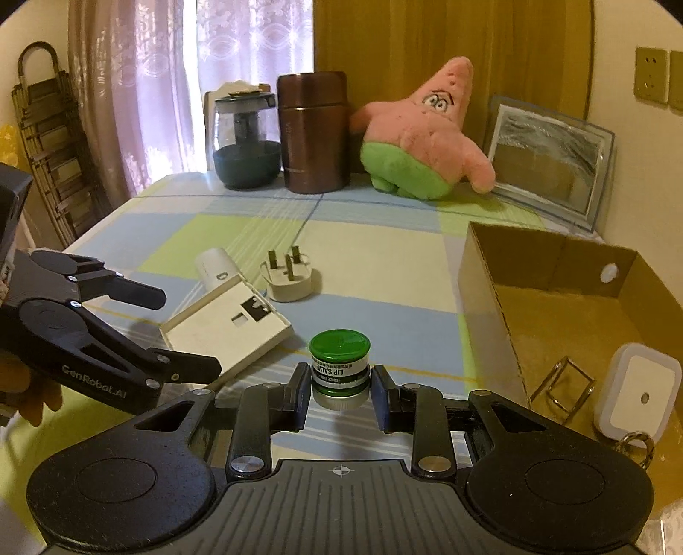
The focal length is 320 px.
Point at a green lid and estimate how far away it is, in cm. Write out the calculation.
Location: (333, 346)
Edge pixels: (309, 346), (369, 346)
Size in the image = 369 − 309 = 60 px
Real size ≈ 2.6 cm
Distance from the camera = focal length × real size / size in the image = 320 × 2.6 / 60 = 13.9 cm
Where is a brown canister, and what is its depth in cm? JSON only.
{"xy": [311, 100], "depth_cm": 40.5}
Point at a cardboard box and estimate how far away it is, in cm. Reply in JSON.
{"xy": [537, 301], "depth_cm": 26.8}
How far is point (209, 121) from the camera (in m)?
1.16
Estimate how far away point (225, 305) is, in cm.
26.2
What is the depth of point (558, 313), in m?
0.25
